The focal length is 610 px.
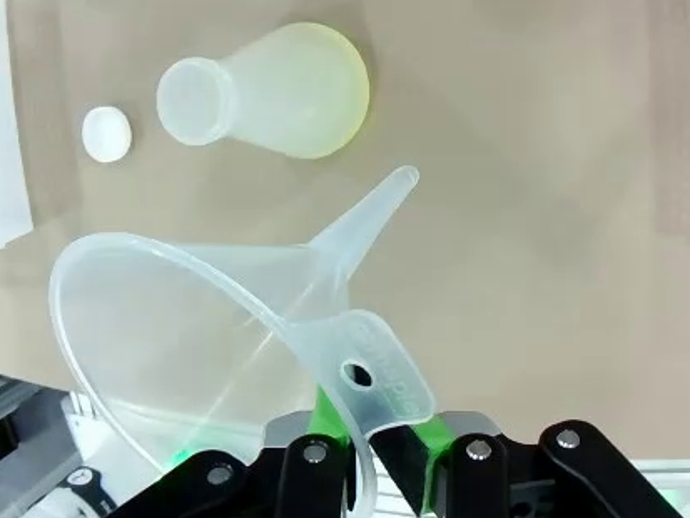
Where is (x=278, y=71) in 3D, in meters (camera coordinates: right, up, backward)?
(-0.040, 0.112, -0.352)

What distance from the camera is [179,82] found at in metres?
0.315

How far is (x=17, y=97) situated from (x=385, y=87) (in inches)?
16.27

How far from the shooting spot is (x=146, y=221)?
55.5cm

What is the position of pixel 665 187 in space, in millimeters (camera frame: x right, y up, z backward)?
(226, 47, -387)

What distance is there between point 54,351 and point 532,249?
54.9 centimetres

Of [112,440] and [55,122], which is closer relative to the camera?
[55,122]

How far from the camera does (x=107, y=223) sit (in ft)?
1.888

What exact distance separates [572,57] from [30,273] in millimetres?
602

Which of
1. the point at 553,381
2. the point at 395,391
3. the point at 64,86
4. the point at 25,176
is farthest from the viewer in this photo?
the point at 25,176

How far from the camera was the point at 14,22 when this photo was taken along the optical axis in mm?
555

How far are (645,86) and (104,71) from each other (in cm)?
46.7

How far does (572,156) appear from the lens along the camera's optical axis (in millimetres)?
406

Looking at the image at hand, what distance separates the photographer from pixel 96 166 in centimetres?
56.2

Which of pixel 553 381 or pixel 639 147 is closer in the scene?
pixel 639 147

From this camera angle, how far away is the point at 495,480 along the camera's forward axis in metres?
0.097

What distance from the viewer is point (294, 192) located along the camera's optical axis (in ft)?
1.611

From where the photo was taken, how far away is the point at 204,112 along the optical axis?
31.7cm

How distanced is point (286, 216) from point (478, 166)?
164 millimetres

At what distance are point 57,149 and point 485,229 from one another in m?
0.432

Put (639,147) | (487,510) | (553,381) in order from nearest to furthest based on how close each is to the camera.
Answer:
1. (487,510)
2. (639,147)
3. (553,381)

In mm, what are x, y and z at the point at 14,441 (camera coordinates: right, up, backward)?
(-1398, -796, -2253)

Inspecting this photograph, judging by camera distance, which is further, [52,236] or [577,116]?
[52,236]
